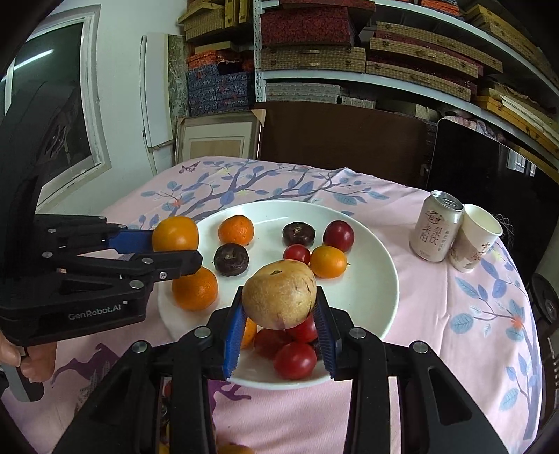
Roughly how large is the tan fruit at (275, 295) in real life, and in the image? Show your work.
Actual size ≈ 4.0 cm
Endpoints: (242, 295), (316, 295)
Size in pixels = 316 − 242 = 74 px
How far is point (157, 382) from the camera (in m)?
0.057
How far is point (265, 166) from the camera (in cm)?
50.0
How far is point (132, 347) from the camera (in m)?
0.062
